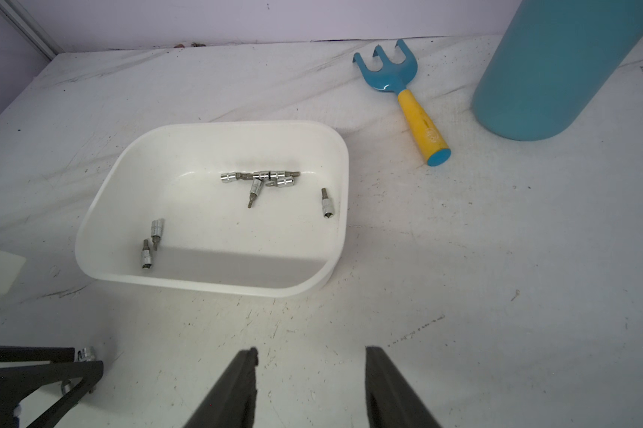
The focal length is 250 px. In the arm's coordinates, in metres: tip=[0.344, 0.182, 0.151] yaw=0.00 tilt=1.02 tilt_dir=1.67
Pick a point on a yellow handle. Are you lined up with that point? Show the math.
Yellow handle: pixel (435, 150)
Spot straight below the gripper: (333, 373)
Gap right in the image ≈ 0.117 m
Gap up in the image ≈ 0.190 m
Image right, in the arm's axes = (cos(yaw), sin(yaw)) = (cos(0.00), sin(0.00)) = (1.000, 0.000)
Image up, in the arm's axes = (-sin(yaw), cos(yaw)) = (0.000, 1.000)
Move = gap right * image right + gap up * image up = 0.117 * (1.000, 0.000) + 0.190 * (0.000, 1.000) = (0.117, 0.190) m
New position = tip + move = (0.344, 0.182) + (0.117, 0.190) = (0.461, 0.372) m
Distance to move = sqrt(0.117^2 + 0.190^2) = 0.223 m
Lined up (within 0.02 m)? 0.223 >= 0.02, so no
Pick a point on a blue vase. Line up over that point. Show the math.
Blue vase: pixel (566, 41)
Spot straight below the gripper: (333, 373)
Gap right in the image ≈ 0.202 m
Gap up in the image ≈ 0.213 m
Image right, in the arm's axes = (cos(yaw), sin(yaw)) = (cos(0.00), sin(0.00)) = (1.000, 0.000)
Image up, in the arm's axes = (-sin(yaw), cos(yaw)) = (0.000, 1.000)
Move = gap right * image right + gap up * image up = 0.202 * (1.000, 0.000) + 0.213 * (0.000, 1.000) = (0.202, 0.213) m
New position = tip + move = (0.344, 0.182) + (0.202, 0.213) = (0.546, 0.395) m
Distance to move = sqrt(0.202^2 + 0.213^2) = 0.294 m
Already lined up (within 0.02 m)? 0.294 >= 0.02, so no
